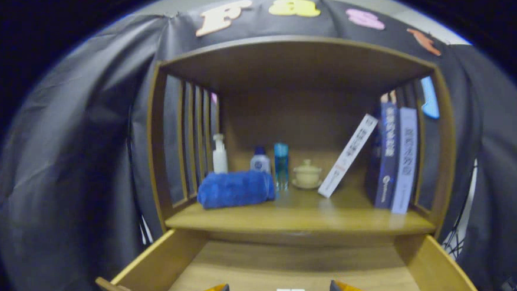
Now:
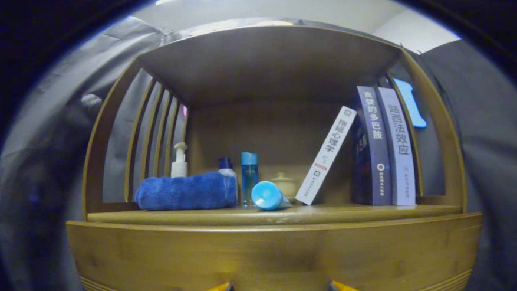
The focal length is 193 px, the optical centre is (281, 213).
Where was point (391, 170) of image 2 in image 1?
[394, 183]
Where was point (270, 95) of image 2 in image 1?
[298, 86]
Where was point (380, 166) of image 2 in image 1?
[386, 179]
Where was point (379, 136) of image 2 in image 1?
[390, 153]
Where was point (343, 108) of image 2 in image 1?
[366, 117]
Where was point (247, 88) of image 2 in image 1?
[276, 80]
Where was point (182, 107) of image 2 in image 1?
[212, 97]
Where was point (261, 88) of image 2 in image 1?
[290, 81]
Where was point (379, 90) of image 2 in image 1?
[400, 110]
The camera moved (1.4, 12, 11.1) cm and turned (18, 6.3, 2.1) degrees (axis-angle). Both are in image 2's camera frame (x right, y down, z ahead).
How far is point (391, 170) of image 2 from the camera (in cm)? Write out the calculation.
Same point in image 1: (394, 183)
Lens distortion: too large to triangulate
Depth by eye ≈ 27.8 cm
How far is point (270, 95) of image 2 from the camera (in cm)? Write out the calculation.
Same point in image 1: (298, 86)
Lens distortion: too large to triangulate
Depth by eye ≈ 47.6 cm
